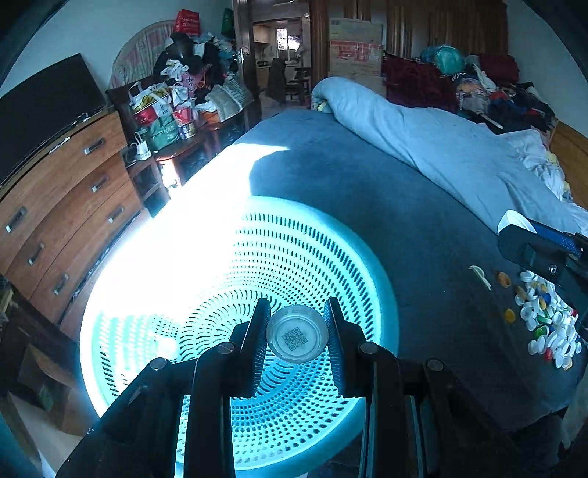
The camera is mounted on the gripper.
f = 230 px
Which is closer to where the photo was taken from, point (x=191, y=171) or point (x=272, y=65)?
Point (x=191, y=171)
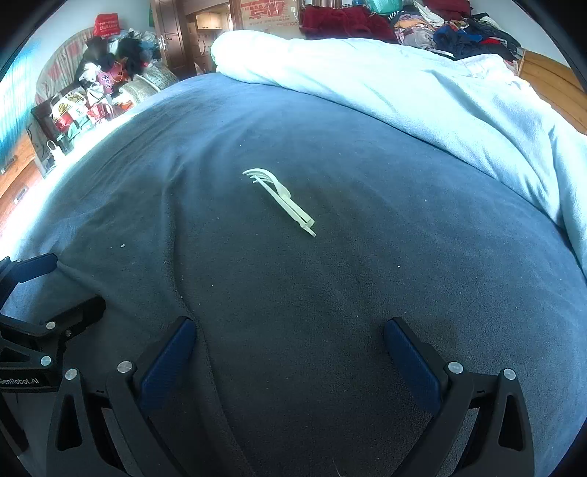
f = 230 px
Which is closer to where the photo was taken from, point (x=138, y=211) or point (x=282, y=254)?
Point (x=282, y=254)
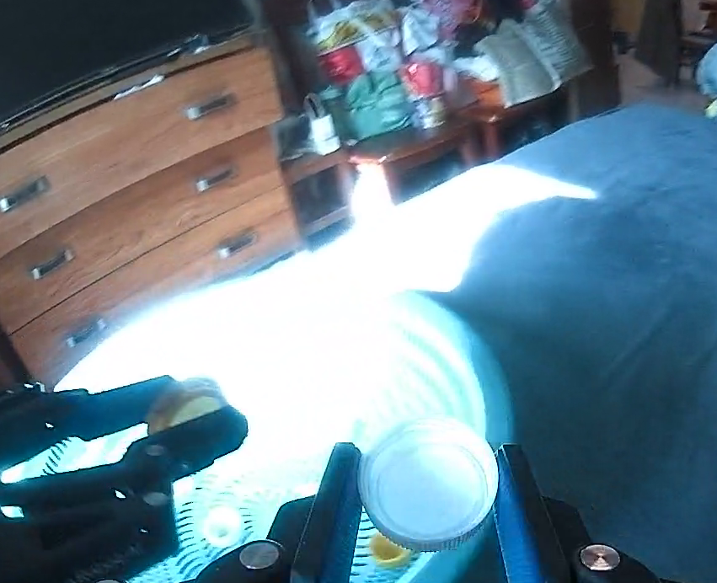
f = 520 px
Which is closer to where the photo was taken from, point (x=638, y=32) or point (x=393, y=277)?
Point (x=393, y=277)
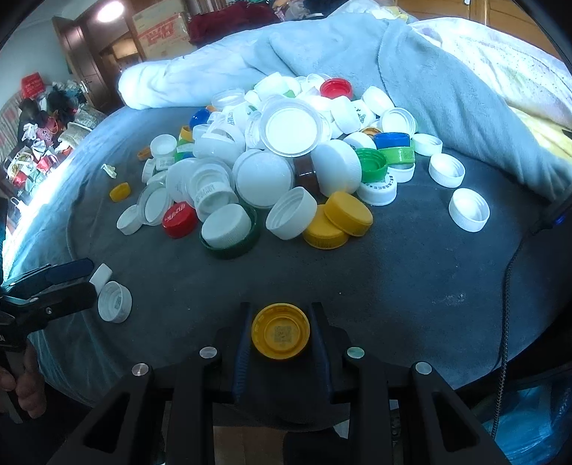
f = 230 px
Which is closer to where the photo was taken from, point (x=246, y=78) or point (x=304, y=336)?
Point (x=304, y=336)
